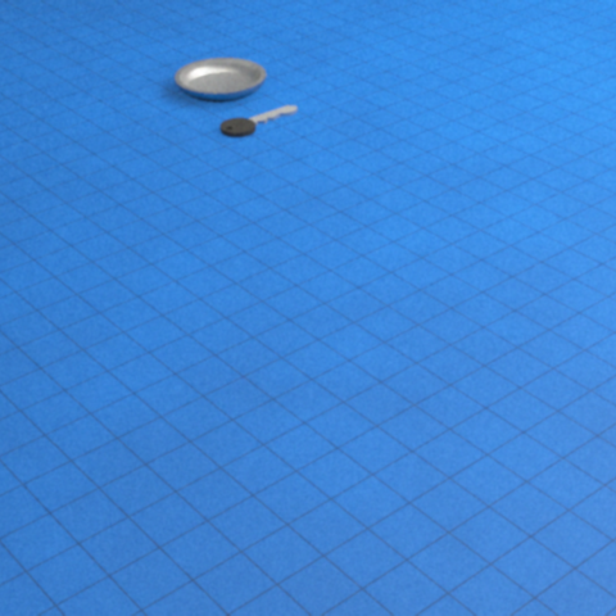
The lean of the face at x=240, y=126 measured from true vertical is 88°.
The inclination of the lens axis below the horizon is 34°.
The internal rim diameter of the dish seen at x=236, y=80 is 2 in.
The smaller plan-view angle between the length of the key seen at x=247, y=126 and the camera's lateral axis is 47°.
